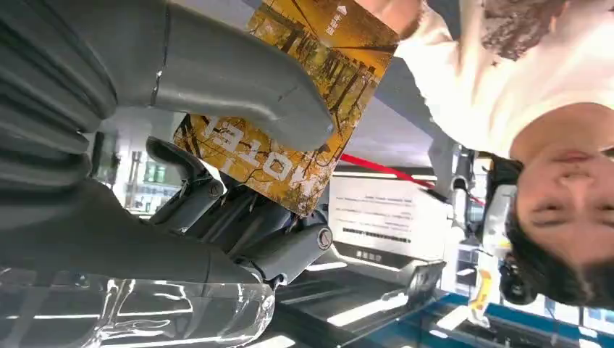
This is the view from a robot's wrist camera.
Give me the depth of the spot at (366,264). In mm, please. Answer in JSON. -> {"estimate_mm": 7970}
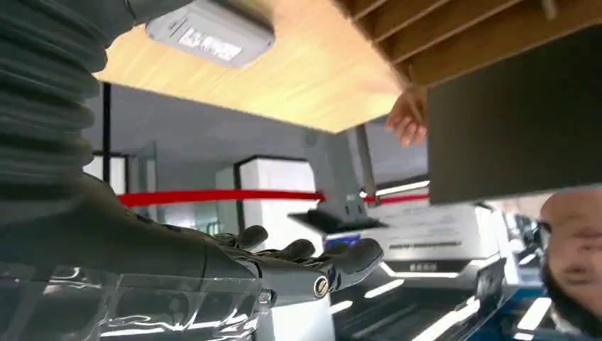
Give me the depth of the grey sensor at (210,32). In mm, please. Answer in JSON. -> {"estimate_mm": 327}
